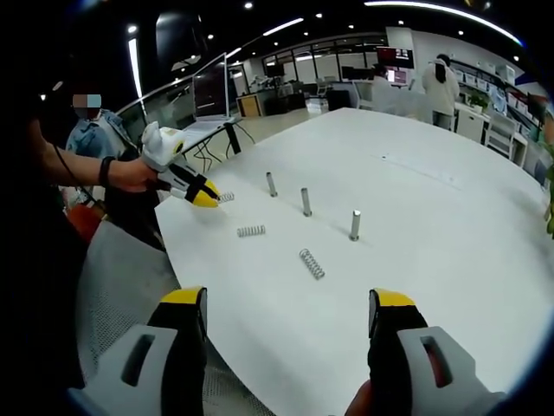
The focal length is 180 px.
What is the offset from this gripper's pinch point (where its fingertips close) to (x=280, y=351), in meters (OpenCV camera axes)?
(-0.009, 0.108, 0.051)

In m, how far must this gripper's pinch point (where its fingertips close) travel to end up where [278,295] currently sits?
0.126

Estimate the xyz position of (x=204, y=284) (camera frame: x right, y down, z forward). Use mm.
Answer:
(-133, 122, 269)

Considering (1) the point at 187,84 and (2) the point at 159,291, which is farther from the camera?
(1) the point at 187,84

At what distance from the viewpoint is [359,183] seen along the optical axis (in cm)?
39.1

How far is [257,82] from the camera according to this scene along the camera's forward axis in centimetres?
455.1

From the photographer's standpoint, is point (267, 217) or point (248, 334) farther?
point (267, 217)

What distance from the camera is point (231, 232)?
0.352m

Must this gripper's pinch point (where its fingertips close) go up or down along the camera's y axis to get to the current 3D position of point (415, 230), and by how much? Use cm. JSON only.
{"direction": "up", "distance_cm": 2.8}

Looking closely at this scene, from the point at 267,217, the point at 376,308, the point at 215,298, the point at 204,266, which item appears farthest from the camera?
the point at 267,217

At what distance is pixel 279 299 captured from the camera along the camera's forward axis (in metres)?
0.233

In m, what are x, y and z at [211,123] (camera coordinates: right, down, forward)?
(-0.264, -0.321, 0.575)

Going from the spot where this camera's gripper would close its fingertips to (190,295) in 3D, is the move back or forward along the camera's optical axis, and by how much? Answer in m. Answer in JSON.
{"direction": "back", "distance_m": 0.037}

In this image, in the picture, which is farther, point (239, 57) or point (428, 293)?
point (239, 57)

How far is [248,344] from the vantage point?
0.189 m

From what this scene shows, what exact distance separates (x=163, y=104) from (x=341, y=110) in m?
6.200

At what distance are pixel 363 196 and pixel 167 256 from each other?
448mm

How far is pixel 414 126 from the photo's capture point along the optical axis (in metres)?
0.641

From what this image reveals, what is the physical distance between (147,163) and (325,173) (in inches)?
15.56

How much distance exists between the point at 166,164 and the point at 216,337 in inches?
11.32

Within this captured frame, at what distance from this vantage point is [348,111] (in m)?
0.938

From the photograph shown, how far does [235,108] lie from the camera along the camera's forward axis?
5.040 metres

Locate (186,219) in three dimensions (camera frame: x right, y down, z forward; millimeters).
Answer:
(-248, 20, 418)

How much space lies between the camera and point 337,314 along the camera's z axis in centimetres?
20.0

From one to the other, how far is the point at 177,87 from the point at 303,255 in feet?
22.428

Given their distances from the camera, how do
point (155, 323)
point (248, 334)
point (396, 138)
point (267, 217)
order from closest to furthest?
point (155, 323), point (248, 334), point (267, 217), point (396, 138)

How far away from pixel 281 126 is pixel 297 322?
3.853m
